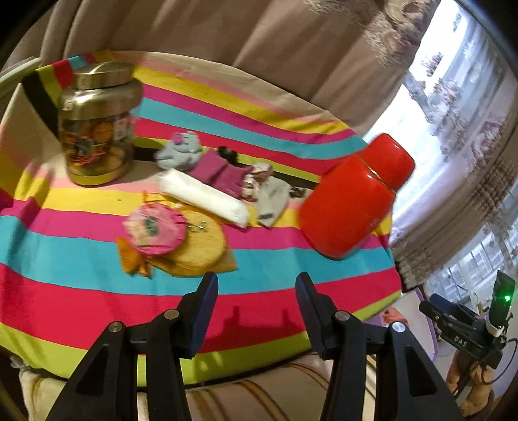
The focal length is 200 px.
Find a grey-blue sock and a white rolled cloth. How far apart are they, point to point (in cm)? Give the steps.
Grey-blue sock: pixel (181, 156), depth ≈ 31.0 cm
White rolled cloth: pixel (204, 198), depth ≈ 26.6 cm
Offset across the image ≈ 9.7 cm
Depth offset = 31.0 − 26.6 = 4.4 cm
Distance = √(offset across the image² + depth offset²) = √(9.7² + 4.4²) = 10.7 cm
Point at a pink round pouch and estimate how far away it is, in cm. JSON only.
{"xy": [153, 226], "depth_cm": 19.3}
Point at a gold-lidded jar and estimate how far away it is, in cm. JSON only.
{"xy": [97, 122], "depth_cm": 16.3}
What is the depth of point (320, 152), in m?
0.61
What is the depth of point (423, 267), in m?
1.31
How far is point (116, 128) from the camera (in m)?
0.19
